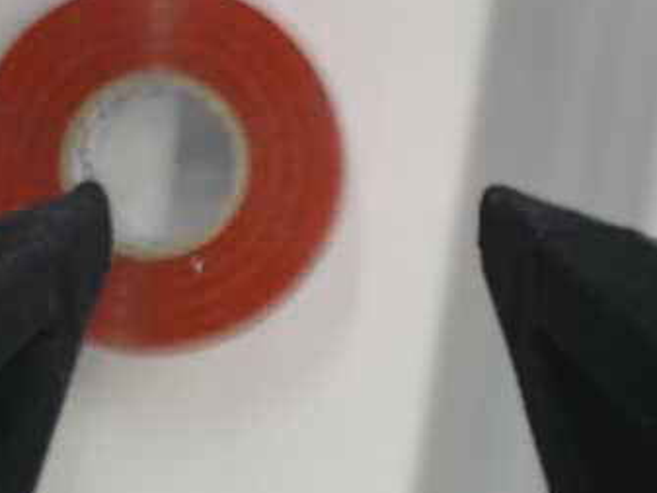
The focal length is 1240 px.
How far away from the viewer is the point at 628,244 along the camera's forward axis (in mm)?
134

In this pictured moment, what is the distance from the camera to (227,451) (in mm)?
266

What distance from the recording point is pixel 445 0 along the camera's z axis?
260 millimetres

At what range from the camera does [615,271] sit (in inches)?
4.90

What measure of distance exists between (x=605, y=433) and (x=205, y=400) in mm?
141

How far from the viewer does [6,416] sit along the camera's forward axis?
13.6cm

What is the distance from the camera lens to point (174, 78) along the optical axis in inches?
9.49

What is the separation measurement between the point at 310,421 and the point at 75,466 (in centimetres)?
5.2

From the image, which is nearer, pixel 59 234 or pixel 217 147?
pixel 59 234

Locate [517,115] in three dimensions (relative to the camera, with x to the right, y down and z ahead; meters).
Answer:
(0.039, -0.027, 0.260)

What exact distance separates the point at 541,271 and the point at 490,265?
0.080 feet

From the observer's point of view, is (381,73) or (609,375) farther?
(381,73)

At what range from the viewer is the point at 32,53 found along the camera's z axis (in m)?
0.243

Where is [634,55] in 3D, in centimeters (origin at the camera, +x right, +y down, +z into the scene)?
(5.9, -3.7, 24.0)

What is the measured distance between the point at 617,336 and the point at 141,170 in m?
0.162

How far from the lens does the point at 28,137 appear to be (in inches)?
9.54

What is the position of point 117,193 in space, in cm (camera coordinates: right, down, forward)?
(-4.5, -1.1, 26.3)

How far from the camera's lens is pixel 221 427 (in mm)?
266

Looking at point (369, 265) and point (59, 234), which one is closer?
point (59, 234)

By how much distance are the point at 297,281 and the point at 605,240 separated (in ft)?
0.373

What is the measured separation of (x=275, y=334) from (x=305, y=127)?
0.158 feet
